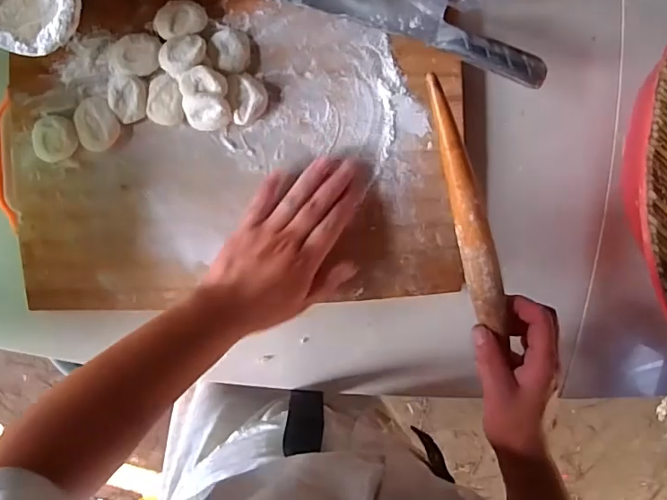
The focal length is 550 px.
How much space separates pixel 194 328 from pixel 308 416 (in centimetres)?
14.4

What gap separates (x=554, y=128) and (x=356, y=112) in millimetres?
209

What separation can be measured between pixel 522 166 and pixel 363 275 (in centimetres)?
18.9

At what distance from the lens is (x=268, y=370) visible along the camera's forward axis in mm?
514

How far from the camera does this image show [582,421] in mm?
1453

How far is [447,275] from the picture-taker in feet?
1.623

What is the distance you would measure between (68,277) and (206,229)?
0.134 meters

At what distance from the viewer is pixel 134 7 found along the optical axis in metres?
0.413

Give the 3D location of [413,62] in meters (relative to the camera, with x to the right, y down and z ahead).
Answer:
(0.071, -0.161, 0.451)

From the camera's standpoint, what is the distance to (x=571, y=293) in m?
0.538

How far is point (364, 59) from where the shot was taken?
1.464 feet

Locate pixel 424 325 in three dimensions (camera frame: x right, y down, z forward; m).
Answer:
(0.087, 0.071, 0.516)

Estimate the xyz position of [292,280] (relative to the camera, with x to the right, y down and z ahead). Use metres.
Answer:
(-0.032, 0.024, 0.431)

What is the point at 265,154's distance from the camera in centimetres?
44.8

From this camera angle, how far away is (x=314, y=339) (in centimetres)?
51.1

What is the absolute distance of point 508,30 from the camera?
0.472 meters
